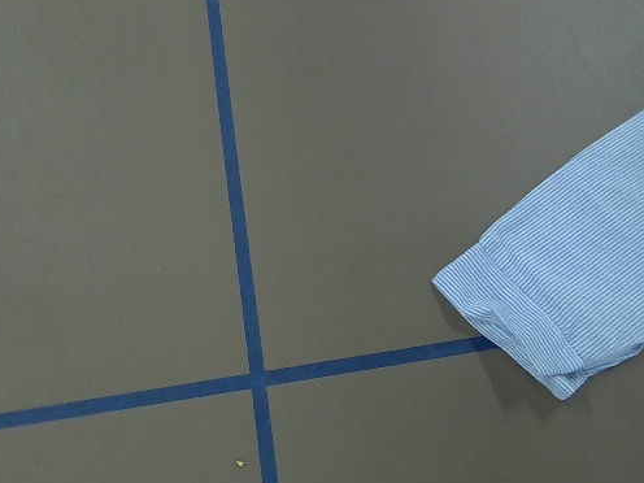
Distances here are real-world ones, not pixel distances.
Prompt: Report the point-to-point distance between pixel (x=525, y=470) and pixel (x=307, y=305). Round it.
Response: 0.18 meters

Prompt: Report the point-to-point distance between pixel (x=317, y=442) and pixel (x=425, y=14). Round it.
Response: 0.33 meters

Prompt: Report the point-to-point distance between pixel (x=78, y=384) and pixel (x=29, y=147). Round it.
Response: 0.18 meters

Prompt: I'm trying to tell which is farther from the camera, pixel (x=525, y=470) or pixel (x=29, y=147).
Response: pixel (x=29, y=147)

